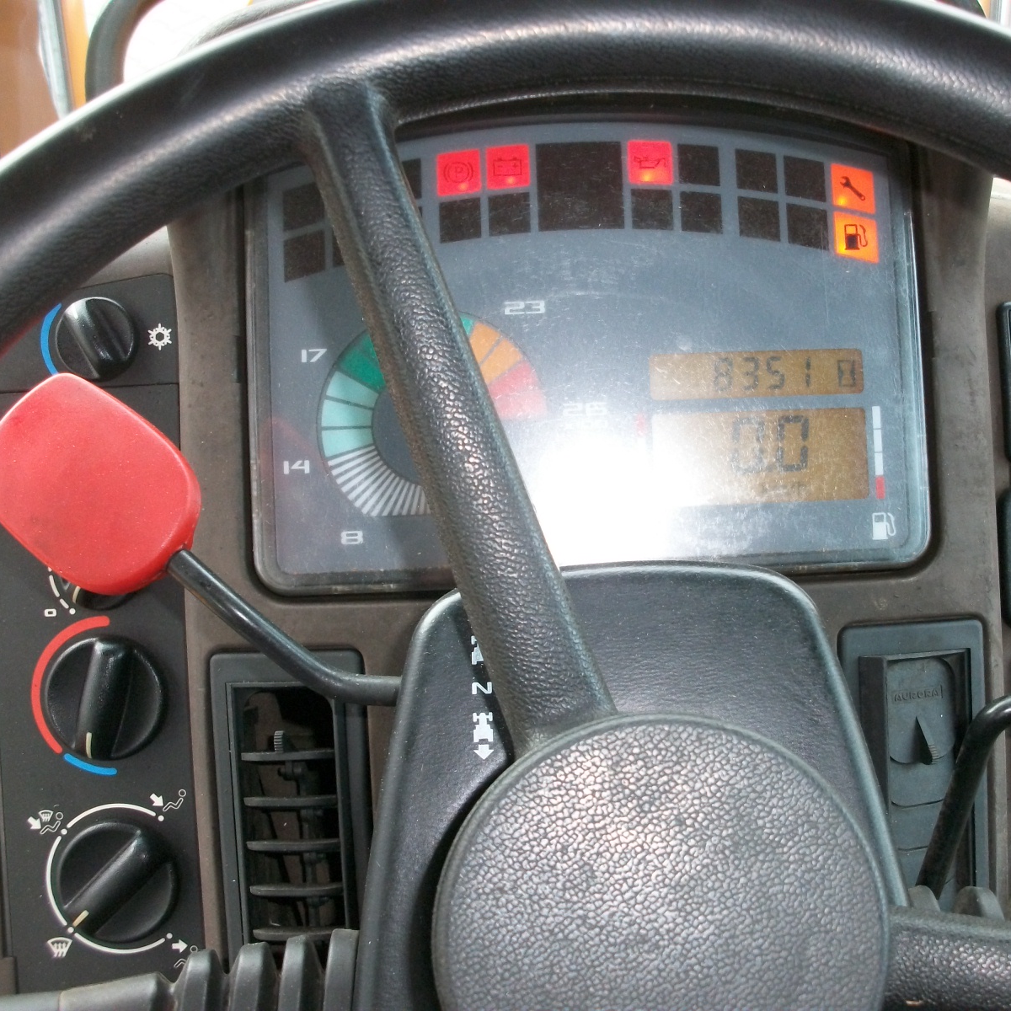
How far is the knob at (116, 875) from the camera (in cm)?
44.6
